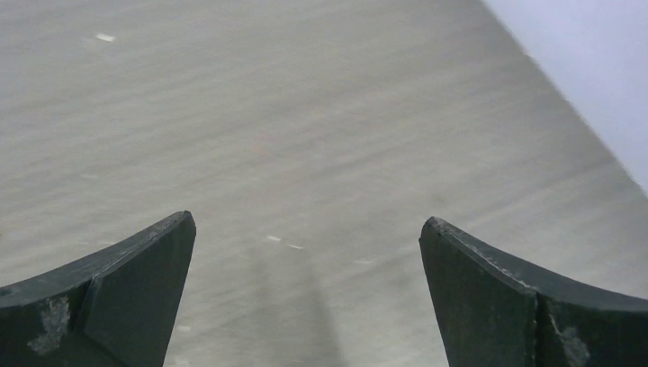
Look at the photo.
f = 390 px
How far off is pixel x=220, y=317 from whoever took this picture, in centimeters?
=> approx. 26.7 cm
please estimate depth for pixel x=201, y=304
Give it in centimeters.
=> approx. 27.0 cm
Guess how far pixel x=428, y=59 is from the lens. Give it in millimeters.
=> approx. 382 mm
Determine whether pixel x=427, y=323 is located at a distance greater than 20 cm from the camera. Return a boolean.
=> true
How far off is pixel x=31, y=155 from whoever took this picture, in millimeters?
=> approx. 323 mm
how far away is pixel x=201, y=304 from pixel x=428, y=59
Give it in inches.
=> approx. 11.8 in
